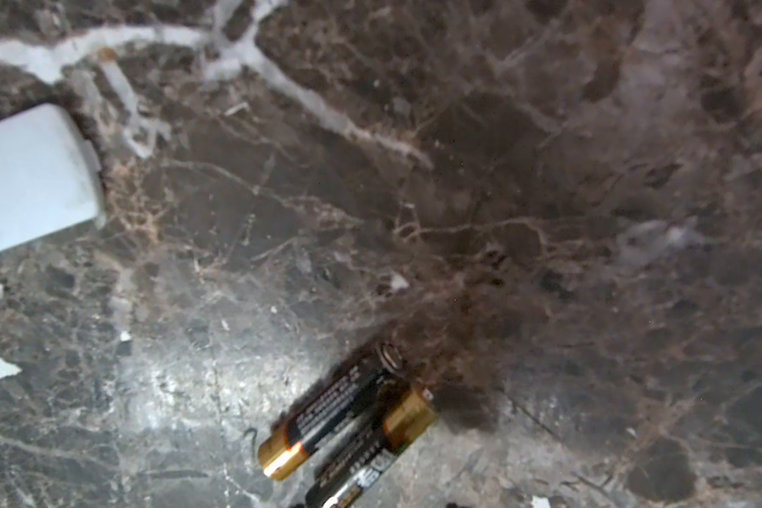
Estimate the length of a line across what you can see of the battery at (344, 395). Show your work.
Actual span ≈ 4.3 cm
Endpoints: (262, 467), (397, 350)
Span in the image = sqrt((397 - 262)^2 + (467 - 350)^2) = 179 px
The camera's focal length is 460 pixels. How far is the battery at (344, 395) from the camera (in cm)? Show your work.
Depth = focal length * actual span / span in the image = 460 * 4.3 / 179 = 11.1 cm
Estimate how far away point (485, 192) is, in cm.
10.1
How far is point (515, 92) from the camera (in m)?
0.095
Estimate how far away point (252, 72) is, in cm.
10.0
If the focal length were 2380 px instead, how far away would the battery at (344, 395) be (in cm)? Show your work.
Depth = focal length * actual span / span in the image = 2380 * 4.3 / 179 = 57.2 cm
